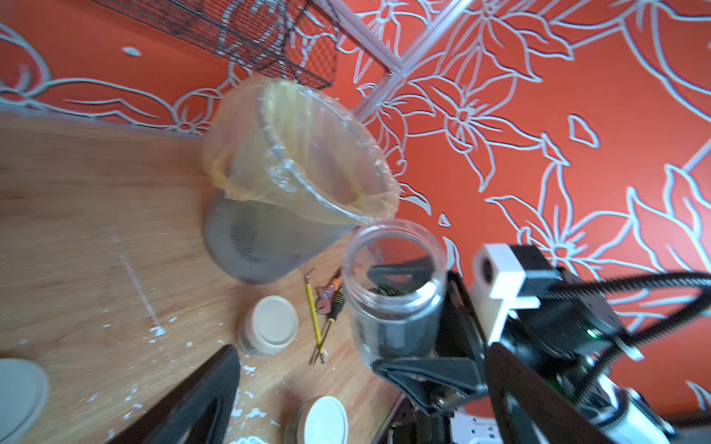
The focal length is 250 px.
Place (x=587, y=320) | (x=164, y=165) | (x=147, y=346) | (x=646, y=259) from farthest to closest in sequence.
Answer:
1. (x=646, y=259)
2. (x=164, y=165)
3. (x=147, y=346)
4. (x=587, y=320)

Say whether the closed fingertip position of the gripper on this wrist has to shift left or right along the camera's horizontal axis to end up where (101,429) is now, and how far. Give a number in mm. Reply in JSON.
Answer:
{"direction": "left", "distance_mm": 291}

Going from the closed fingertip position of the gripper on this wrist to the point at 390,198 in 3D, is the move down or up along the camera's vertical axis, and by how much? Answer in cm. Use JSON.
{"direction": "up", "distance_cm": 7.7}

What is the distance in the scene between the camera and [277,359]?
45.3 centimetres

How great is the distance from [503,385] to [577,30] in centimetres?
79.2

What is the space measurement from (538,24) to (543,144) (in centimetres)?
26.8

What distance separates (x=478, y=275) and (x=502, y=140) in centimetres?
56.9

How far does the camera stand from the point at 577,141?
0.575 m

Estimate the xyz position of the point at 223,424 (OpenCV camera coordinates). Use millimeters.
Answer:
(-47, 68, 86)

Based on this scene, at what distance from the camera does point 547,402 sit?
0.217ft

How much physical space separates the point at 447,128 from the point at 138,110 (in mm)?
731

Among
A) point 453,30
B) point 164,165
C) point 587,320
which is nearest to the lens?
point 587,320

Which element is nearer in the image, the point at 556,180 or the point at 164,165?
the point at 164,165

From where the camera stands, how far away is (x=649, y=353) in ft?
1.776

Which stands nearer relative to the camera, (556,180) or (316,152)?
(316,152)

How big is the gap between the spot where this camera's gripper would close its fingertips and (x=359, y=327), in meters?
0.112

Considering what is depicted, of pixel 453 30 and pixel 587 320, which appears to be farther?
pixel 453 30

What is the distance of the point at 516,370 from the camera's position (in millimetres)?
77

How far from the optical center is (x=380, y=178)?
465 mm

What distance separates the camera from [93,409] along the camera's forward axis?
0.283 metres

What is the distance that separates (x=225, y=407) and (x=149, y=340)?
370 millimetres

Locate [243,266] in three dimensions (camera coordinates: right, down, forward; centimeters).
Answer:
(-22.5, 9.5, 48.3)

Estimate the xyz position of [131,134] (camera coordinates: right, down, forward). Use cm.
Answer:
(-43.7, -14.5, 47.6)

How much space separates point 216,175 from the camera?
1.200 ft

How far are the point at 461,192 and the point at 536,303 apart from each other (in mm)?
552

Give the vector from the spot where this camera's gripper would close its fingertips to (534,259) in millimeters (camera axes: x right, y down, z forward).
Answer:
(140, -17, 104)

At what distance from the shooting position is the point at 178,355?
0.359m
